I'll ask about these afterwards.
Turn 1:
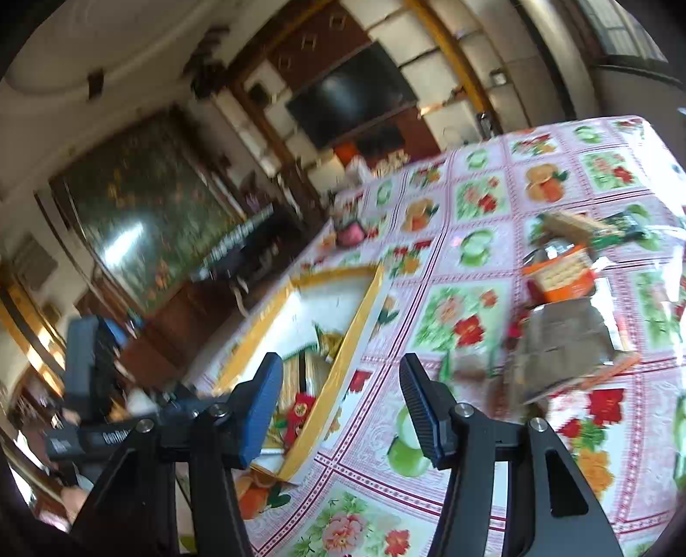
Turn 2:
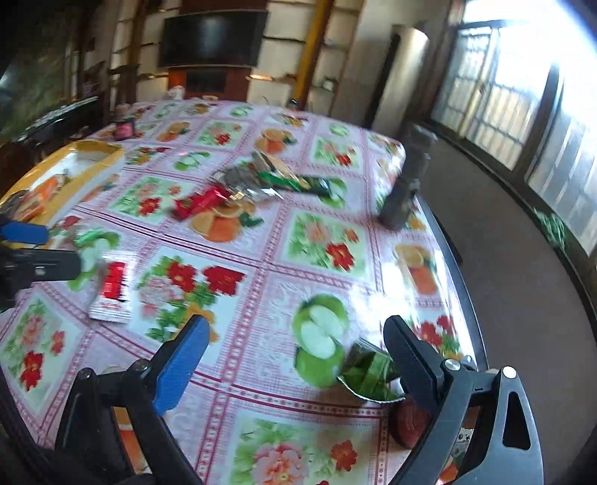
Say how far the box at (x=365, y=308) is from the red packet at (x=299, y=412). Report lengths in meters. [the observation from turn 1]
approximately 0.14 m
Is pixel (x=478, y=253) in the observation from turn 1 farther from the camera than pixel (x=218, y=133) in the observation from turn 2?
no
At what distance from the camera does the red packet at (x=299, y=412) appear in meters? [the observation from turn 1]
approximately 0.25 m
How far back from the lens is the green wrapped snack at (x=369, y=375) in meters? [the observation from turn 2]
approximately 0.13 m
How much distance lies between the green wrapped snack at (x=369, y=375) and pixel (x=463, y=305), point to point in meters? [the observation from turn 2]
approximately 0.19 m
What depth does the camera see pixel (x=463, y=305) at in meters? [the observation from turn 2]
approximately 0.23 m
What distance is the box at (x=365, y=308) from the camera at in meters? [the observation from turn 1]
approximately 0.31 m
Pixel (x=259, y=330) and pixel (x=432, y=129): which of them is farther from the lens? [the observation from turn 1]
pixel (x=432, y=129)
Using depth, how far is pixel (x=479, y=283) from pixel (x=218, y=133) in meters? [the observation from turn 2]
approximately 1.16 m
